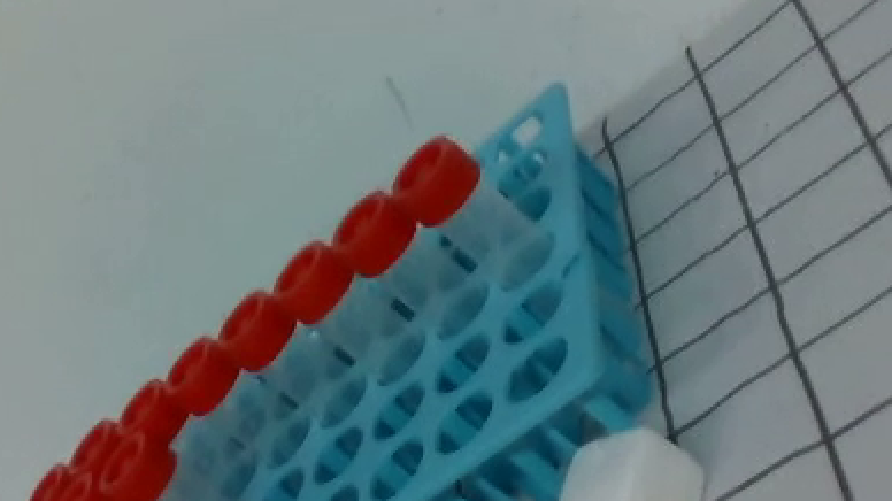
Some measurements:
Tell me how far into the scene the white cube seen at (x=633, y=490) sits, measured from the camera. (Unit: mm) 400 millimetres
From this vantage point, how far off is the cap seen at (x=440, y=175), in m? 0.460 metres
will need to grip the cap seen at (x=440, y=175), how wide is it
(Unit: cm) 2.7 centimetres
